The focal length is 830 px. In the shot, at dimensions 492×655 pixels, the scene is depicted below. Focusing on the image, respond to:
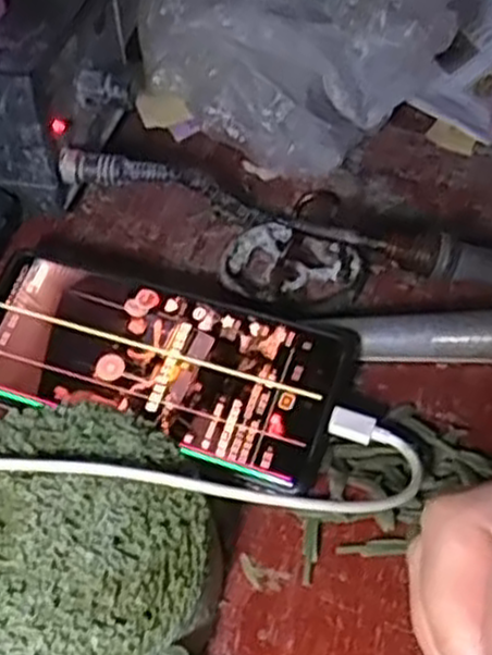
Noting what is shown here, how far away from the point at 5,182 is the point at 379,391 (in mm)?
211

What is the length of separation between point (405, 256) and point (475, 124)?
0.554ft

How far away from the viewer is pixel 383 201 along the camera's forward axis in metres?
0.476

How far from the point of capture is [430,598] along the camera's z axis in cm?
20.4

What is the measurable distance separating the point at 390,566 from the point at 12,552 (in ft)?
0.468

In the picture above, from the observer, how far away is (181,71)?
0.454 m

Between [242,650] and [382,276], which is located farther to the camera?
[382,276]

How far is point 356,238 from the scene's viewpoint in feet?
1.290

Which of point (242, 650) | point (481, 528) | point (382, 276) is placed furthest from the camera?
point (382, 276)

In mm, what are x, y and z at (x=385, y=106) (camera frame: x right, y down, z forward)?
(77, -122, 476)

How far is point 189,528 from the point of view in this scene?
0.900 ft

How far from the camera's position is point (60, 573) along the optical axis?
259 mm

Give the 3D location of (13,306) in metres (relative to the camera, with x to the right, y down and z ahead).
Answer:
(-0.105, -0.009, 0.372)

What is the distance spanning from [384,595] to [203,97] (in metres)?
0.274

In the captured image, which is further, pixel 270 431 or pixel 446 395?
pixel 446 395

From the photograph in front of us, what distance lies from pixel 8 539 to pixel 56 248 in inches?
8.10

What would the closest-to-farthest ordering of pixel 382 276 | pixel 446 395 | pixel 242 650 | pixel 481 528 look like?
pixel 481 528
pixel 242 650
pixel 446 395
pixel 382 276

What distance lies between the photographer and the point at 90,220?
44.9cm

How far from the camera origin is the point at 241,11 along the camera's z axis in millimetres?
436

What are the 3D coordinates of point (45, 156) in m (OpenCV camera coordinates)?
(-0.097, -0.082, 0.402)

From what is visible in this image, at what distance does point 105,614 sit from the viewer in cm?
25.2

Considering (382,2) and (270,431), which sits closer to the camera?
(270,431)

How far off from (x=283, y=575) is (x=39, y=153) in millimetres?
229
